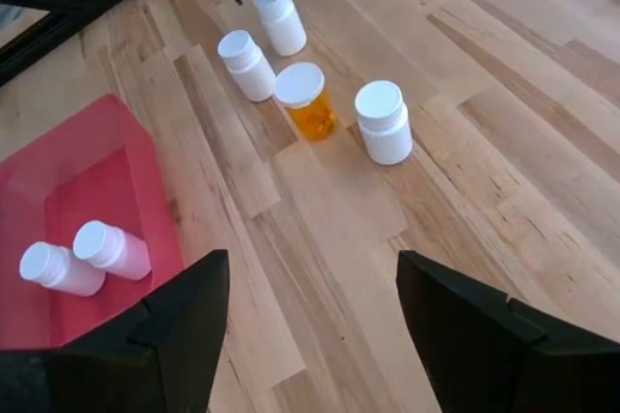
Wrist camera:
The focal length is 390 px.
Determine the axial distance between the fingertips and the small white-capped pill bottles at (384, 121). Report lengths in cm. About 19.9 cm, forward only.
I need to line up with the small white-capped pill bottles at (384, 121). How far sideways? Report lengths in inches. Just about 2.6 in to the right.
